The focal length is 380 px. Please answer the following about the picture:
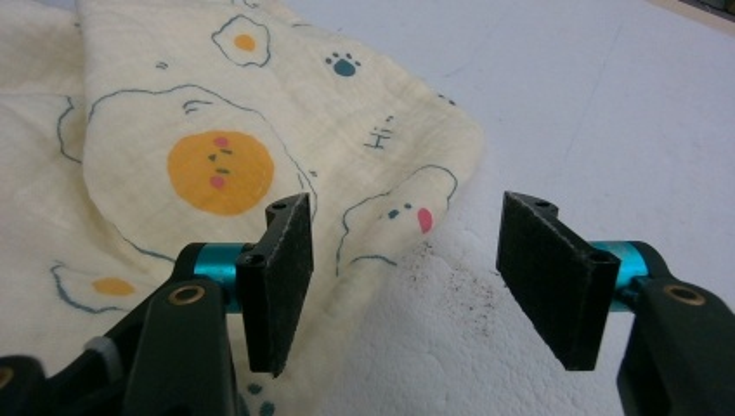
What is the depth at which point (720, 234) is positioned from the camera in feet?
0.579

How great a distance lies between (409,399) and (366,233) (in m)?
0.057

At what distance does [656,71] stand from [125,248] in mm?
304

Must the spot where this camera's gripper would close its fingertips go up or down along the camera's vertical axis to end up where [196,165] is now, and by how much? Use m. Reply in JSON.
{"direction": "up", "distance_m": 0.021}

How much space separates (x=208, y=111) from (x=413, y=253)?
0.099 metres

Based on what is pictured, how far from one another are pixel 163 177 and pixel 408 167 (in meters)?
0.090

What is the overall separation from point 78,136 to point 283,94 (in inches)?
3.17

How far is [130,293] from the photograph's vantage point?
0.103m

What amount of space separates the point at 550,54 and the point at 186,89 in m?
0.211

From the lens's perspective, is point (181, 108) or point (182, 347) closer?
point (182, 347)

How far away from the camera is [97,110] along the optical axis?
12.8cm

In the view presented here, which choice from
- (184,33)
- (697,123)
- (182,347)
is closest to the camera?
(182,347)

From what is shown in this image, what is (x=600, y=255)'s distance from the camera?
2.75 inches

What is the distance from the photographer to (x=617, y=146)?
19.9 cm

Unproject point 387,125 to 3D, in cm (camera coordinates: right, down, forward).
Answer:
(0.9, -3.8, 17.5)

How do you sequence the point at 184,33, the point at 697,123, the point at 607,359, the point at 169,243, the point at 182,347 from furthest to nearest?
the point at 697,123
the point at 184,33
the point at 607,359
the point at 169,243
the point at 182,347

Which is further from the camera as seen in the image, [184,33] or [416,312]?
[184,33]

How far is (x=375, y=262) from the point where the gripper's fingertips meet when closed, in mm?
12

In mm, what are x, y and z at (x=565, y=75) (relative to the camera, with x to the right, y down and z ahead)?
(120, -79, 225)

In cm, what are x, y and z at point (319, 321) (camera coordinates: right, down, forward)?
(-1.3, 3.2, 10.5)

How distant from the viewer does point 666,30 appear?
0.266 m

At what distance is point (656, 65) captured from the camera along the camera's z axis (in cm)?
24.2

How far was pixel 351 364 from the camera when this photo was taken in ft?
0.421

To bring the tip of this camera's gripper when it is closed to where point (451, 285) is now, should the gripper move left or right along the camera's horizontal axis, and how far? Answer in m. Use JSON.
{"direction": "right", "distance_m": 0.024}

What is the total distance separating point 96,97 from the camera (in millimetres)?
129

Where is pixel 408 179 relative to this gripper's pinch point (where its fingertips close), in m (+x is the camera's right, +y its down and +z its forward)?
(0.007, -0.017, 0.032)

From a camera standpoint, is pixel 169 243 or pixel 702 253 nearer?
pixel 169 243
